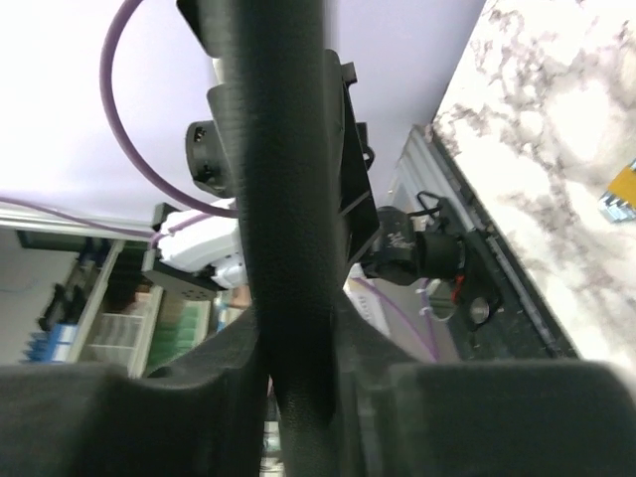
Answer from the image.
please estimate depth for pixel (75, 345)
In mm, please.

2008 millimetres.

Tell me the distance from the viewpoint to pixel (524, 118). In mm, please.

431 millimetres.

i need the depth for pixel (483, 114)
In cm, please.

51 centimetres.

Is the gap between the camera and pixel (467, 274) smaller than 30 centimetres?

No.

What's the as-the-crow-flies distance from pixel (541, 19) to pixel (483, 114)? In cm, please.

12 centimetres.

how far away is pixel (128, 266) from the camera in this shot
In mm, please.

2535 millimetres.

